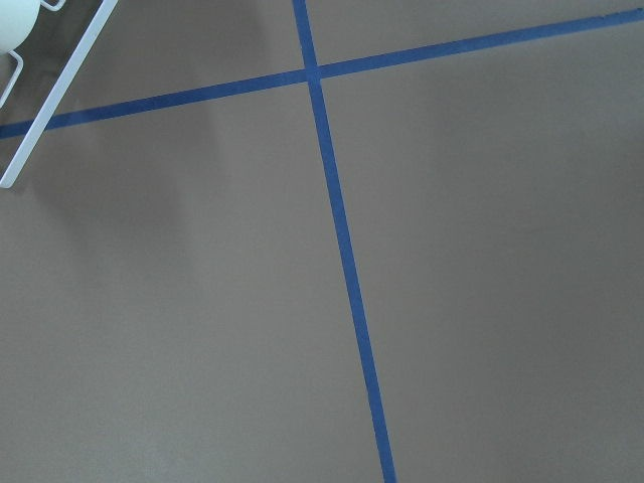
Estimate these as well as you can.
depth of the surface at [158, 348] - 37 centimeters.
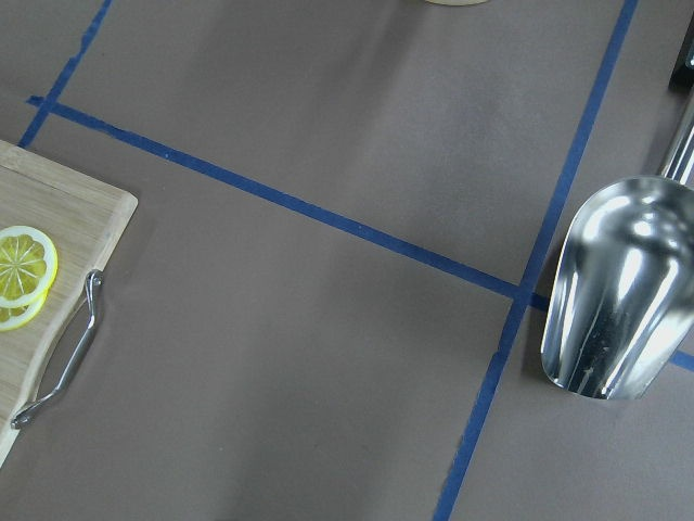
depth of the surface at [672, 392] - 33 centimeters.
